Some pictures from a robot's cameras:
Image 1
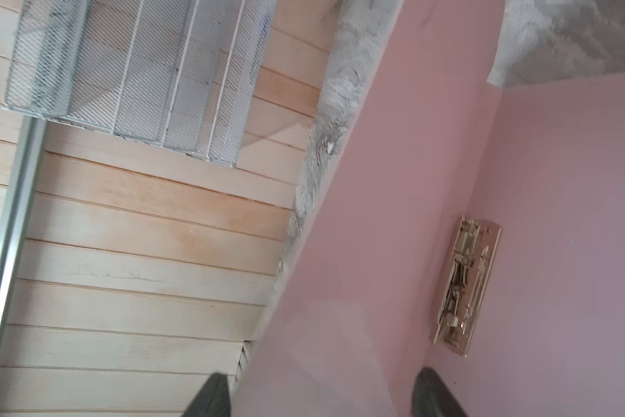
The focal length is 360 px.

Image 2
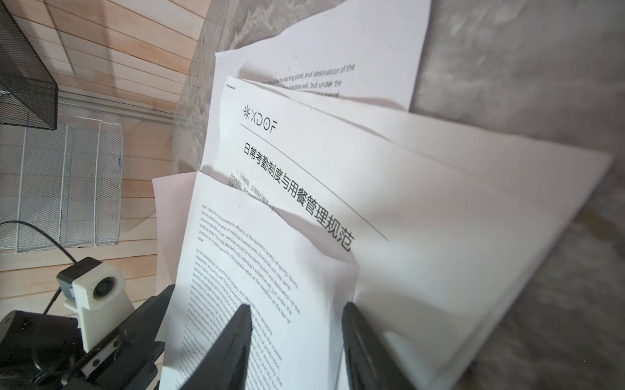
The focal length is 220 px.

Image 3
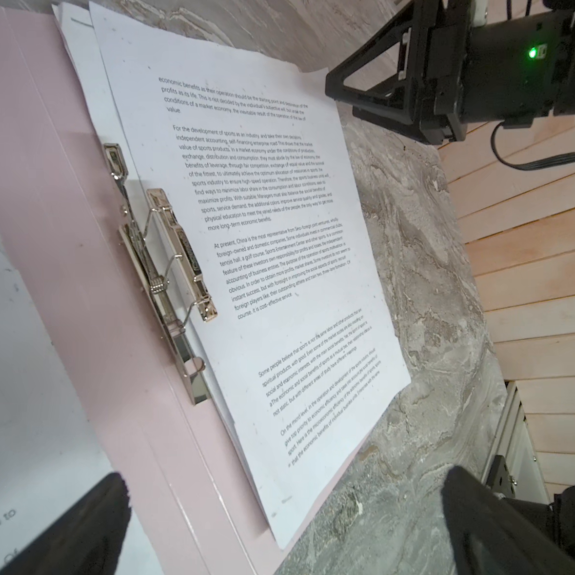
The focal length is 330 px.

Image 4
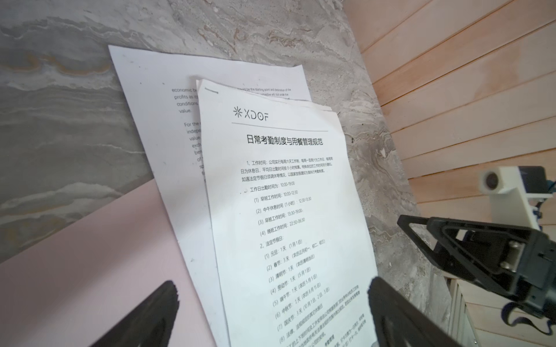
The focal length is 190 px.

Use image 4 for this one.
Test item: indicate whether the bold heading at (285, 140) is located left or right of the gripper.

Right.

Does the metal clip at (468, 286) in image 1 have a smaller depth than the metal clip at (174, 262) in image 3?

No.

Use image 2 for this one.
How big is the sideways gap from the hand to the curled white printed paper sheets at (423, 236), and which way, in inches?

1.7 inches right.

